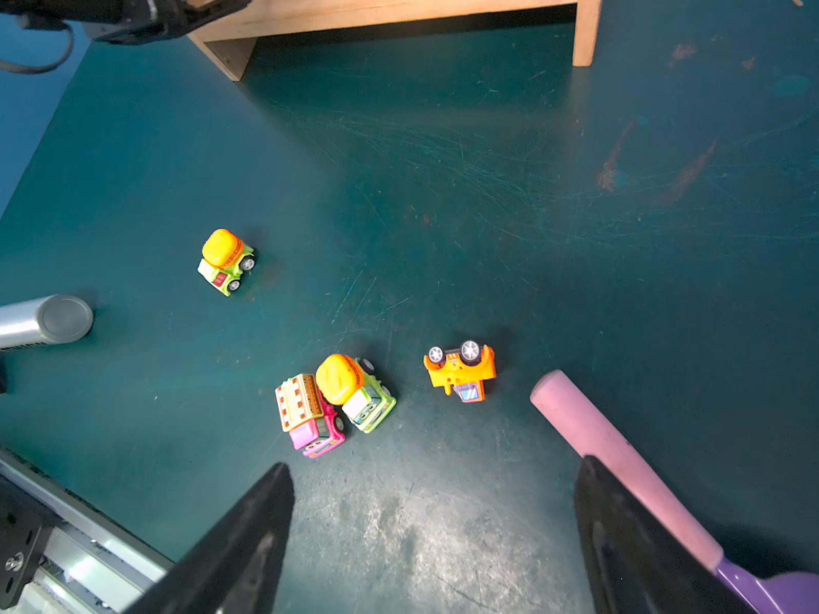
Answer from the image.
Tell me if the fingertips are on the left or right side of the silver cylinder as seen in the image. Right.
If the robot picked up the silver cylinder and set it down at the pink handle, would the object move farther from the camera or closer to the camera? Closer.
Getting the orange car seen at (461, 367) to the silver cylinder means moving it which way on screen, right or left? Left.
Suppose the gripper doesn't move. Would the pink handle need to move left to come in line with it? Yes.
